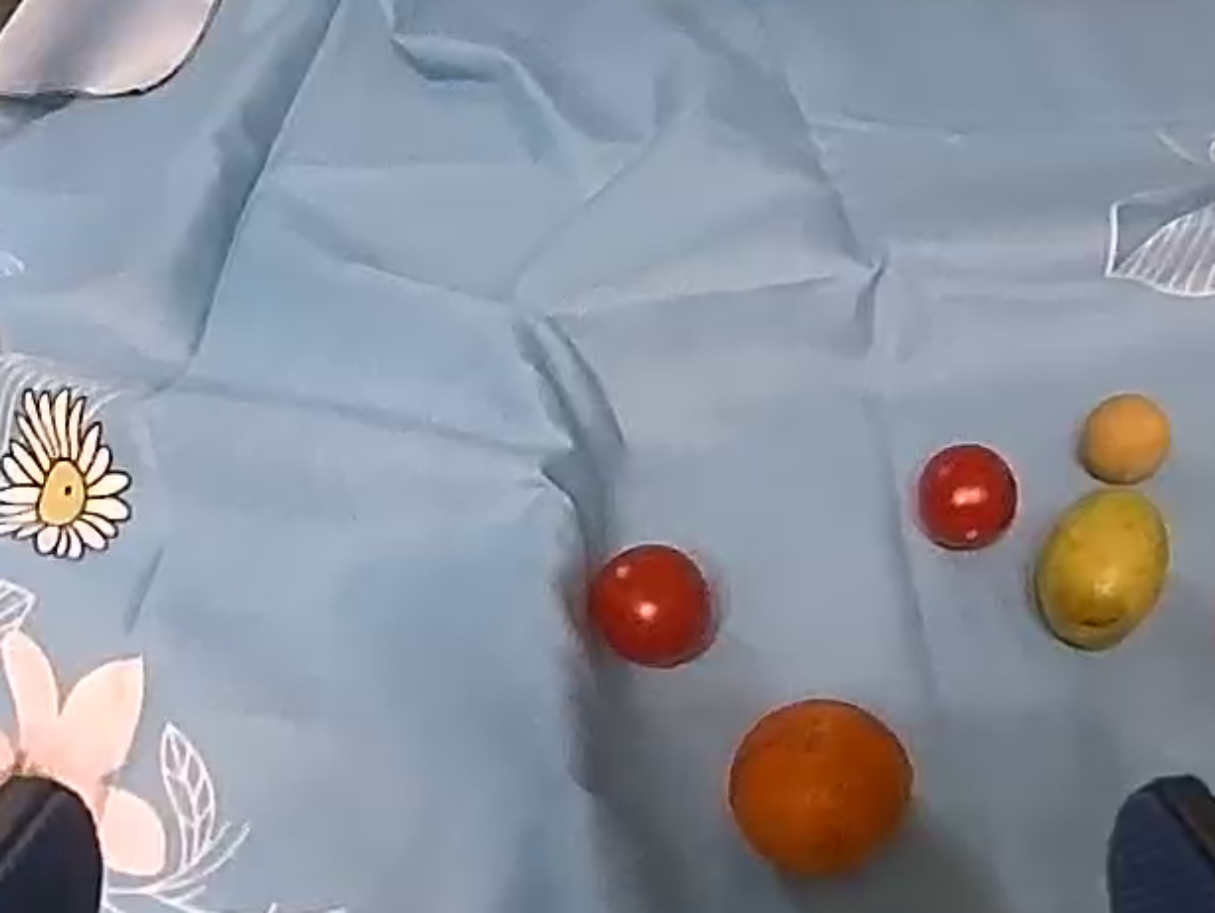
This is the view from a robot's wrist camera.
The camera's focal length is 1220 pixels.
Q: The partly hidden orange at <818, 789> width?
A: 4.1 cm
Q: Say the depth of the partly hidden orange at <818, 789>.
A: 25.7 cm
